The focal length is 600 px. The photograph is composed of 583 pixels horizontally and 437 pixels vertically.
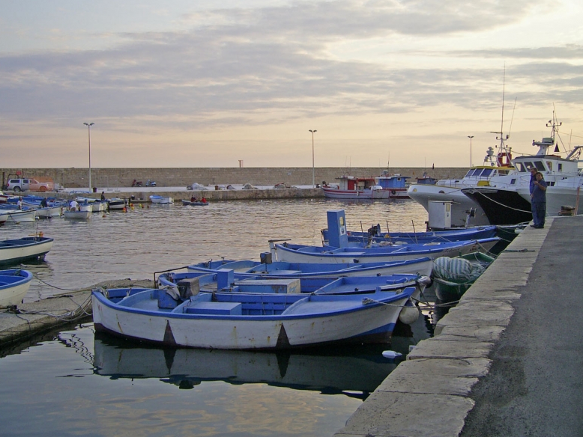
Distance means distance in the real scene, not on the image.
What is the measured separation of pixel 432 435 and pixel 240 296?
7.42 m

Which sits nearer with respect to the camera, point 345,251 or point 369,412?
point 369,412

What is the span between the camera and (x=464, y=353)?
5524 mm

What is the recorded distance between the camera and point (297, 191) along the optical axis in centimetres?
7276

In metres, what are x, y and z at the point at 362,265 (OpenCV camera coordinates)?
(1.68, 1.11, 14.26)

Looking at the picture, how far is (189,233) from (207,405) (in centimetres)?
2575

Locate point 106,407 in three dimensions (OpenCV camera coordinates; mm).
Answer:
(-2544, 2596, 8206)

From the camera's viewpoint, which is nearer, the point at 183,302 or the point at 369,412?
the point at 369,412

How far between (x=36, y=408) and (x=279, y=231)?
26.0 m

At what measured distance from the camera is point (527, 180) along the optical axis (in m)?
29.3

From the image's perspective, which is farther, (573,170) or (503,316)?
(573,170)

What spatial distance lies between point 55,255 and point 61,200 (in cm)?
3051

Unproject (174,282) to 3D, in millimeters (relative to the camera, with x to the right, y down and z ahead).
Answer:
(-2465, 1356, 12671)

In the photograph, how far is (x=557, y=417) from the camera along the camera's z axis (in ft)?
13.6

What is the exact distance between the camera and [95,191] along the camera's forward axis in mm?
64716

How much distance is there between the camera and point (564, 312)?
7005 mm

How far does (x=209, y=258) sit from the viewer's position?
916 inches

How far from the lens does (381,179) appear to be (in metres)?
73.4

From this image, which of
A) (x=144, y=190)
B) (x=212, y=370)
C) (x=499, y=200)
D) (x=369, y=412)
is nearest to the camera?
(x=369, y=412)

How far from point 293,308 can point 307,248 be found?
6.88 metres

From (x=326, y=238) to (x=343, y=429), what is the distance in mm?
16311

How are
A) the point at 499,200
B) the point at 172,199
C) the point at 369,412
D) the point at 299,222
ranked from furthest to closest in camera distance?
the point at 172,199 → the point at 299,222 → the point at 499,200 → the point at 369,412

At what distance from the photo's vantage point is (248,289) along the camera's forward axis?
11.6m
